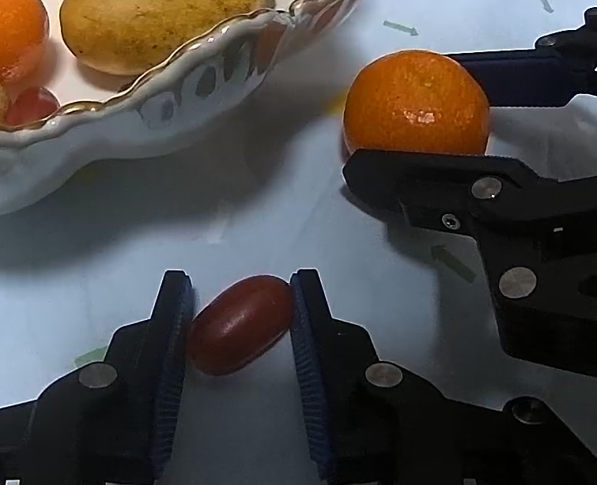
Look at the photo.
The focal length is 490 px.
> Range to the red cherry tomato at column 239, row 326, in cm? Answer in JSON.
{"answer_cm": 11.2}
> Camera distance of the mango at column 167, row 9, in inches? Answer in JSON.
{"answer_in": 5.2}
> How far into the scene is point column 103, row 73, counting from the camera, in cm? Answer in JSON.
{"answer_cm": 15.4}
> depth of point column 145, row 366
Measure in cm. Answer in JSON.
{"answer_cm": 8.6}
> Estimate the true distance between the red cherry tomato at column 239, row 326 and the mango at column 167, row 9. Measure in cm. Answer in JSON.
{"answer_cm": 9.7}
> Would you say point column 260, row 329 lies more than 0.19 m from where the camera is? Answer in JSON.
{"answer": false}
